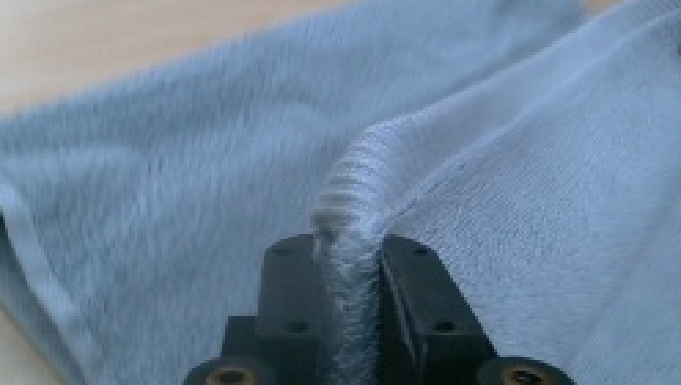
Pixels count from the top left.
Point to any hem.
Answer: 352,207
